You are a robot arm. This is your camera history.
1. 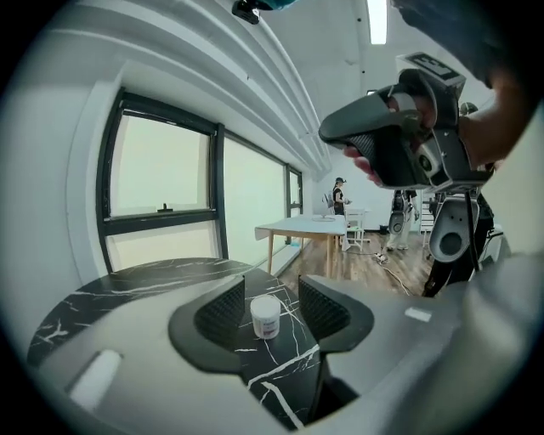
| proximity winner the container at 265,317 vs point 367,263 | the container at 265,317 |
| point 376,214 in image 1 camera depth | 3.01 metres |
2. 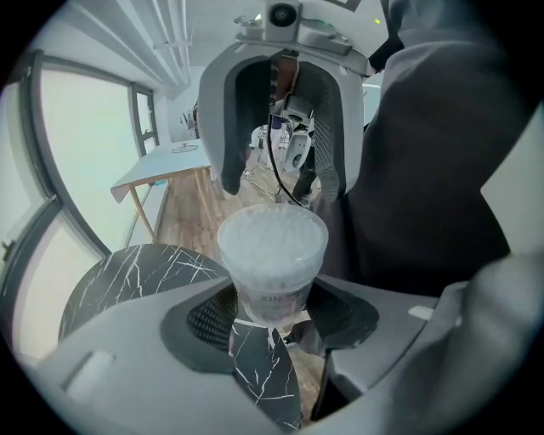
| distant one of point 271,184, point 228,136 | point 271,184 |
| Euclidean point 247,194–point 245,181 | 0.42 metres |
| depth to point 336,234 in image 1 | 0.89 metres |
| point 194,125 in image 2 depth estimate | 2.09 metres |
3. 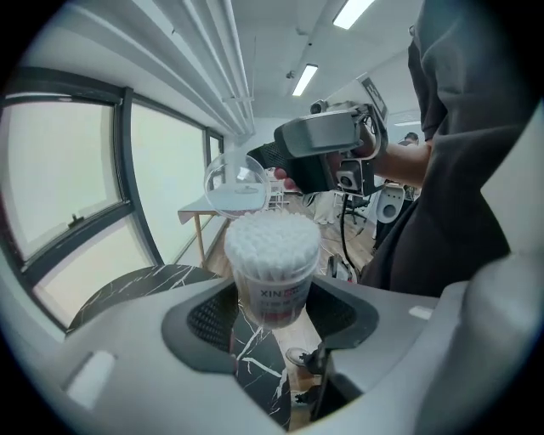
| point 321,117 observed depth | 0.08 metres |
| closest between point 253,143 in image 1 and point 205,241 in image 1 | point 205,241 in image 1 |
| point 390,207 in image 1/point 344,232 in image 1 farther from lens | point 390,207 in image 1 |
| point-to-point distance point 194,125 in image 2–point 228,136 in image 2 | 3.11 metres |
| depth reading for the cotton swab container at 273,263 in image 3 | 0.06 metres |
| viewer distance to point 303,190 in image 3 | 0.17 metres |
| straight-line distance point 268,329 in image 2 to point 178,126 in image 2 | 3.80 metres |
